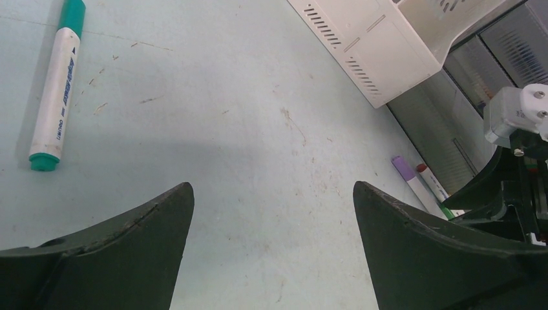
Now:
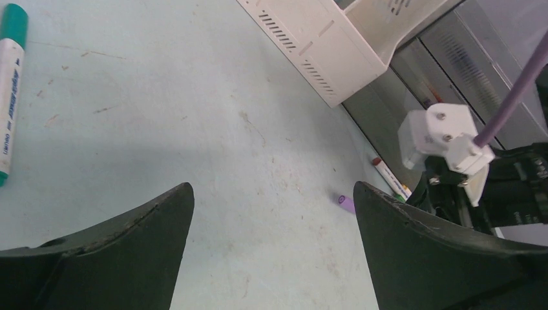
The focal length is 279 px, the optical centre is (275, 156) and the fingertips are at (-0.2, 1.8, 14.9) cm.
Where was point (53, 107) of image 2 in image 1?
[103, 95]
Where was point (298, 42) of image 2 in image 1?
[344, 38]
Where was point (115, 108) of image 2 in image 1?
[160, 99]
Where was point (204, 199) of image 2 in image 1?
[242, 197]
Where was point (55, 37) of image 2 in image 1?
[109, 27]
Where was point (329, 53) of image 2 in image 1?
[377, 49]
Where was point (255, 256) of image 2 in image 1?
[291, 259]
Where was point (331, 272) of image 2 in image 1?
[369, 283]
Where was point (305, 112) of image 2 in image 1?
[348, 112]
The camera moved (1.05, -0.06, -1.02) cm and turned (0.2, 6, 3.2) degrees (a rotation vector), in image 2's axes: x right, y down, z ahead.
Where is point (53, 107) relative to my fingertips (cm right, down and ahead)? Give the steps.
In image 1: (103, 95)
Lens distortion: small
Corrected for the turn = (103, 95) rotated by (-0.2, -6, -3.2) degrees = (56, 103)
Shift in y = 103 - 107 = -4 px, too small to triangulate
Depth by eye ≈ 17.8 cm
Right of the camera ≈ -14.4 cm
Down from the camera ≈ -3.2 cm
From the fingertips = (right, down, depth) - fingertips = (-14.4, -3.2, 17.8) - (-0.2, 1.8, 14.9) = (-14.2, -5.0, 2.9) cm
Between the fingers? no
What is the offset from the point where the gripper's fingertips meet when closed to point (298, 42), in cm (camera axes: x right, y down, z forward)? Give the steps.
In image 1: (344, 38)
Lens distortion: small
Corrected for the turn = (344, 38) rotated by (-0.2, -6, -3.2) degrees = (307, 39)
Shift in x = 307 - 298 = 9 px, too small to triangulate
Depth by eye ≈ 35.0 cm
Right of the camera = (x - centre x) * depth / focal length = (298 - 275) * 35.0 / 279 = 2.9 cm
Down from the camera = (y - centre y) * depth / focal length = (42 - 156) * 35.0 / 279 = -14.3 cm
From the fingertips = (right, down, depth) - fingertips = (2.9, -14.3, 35.0) - (-0.2, 1.8, 14.9) = (3.1, -16.1, 20.1) cm
Between the fingers? no
